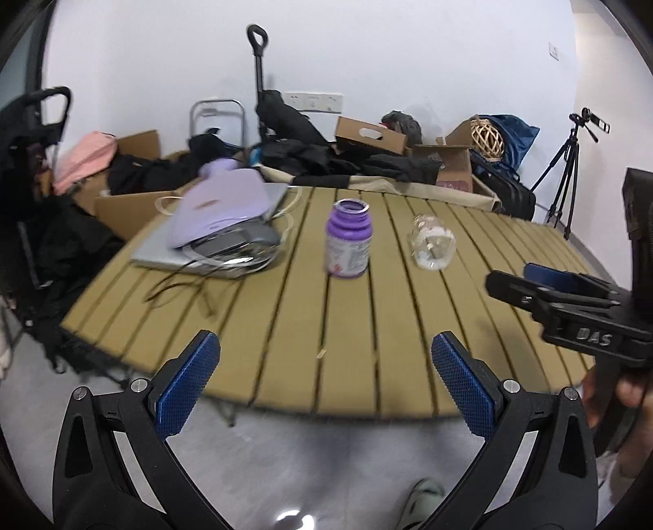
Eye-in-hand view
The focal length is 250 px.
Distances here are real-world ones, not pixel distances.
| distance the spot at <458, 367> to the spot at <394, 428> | 0.182 meters |
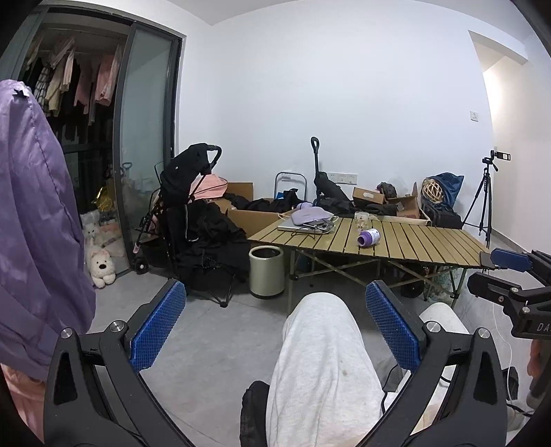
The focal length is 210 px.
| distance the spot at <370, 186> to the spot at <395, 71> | 1.065 meters |
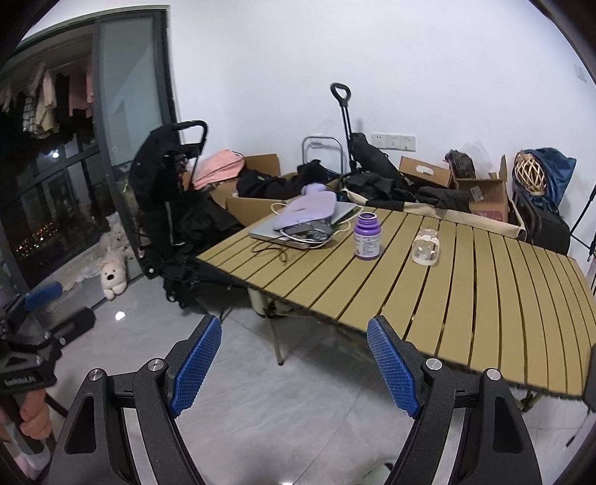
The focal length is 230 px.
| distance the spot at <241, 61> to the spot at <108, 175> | 1.284 meters |
